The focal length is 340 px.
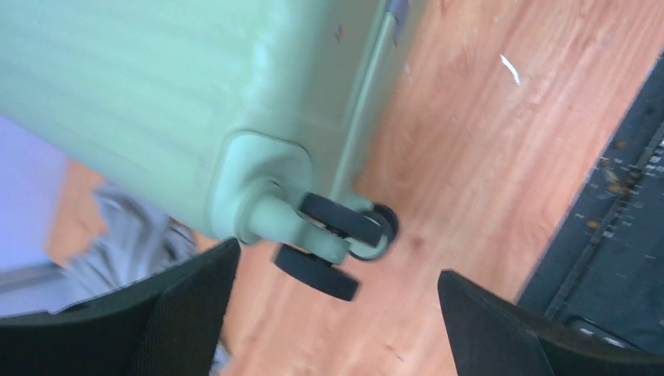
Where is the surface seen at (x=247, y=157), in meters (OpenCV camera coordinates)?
(-0.058, -0.022, 0.216)

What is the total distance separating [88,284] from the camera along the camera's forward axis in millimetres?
557

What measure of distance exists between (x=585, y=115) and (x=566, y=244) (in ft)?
0.416

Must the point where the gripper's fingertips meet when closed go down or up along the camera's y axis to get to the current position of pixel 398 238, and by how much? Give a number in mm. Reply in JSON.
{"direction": "down", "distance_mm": 37}

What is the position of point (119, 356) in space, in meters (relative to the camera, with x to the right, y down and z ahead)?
(-0.045, 0.034, 0.069)

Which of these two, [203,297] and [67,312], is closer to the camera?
[67,312]

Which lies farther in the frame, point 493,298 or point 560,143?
point 560,143

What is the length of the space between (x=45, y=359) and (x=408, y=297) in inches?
15.20

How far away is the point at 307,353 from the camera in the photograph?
46.4 centimetres

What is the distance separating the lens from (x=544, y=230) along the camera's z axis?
34.4 centimetres

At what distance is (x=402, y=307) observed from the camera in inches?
16.08

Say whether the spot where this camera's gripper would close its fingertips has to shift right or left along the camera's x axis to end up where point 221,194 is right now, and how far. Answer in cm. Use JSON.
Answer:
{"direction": "left", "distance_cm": 7.4}

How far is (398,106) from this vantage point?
0.377 meters

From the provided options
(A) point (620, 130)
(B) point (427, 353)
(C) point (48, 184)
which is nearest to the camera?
(A) point (620, 130)

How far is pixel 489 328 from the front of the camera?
3.69 inches

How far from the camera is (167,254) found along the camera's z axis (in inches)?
18.43

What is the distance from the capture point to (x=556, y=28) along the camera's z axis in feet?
1.039

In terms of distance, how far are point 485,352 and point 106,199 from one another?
53.8 cm

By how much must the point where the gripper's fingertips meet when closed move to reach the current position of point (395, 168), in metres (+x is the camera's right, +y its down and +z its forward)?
(0.066, -0.045, 0.238)

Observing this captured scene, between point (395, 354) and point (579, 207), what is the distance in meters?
0.266

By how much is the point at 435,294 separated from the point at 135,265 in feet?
1.288

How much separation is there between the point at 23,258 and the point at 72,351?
73.8 cm

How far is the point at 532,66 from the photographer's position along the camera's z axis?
32.8cm

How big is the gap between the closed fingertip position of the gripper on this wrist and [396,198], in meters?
0.252

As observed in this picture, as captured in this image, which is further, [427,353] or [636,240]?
[427,353]

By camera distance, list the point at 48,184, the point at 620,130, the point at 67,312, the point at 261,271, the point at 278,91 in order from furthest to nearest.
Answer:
the point at 48,184
the point at 261,271
the point at 620,130
the point at 278,91
the point at 67,312

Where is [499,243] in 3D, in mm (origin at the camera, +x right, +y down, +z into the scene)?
(173, 55, 361)
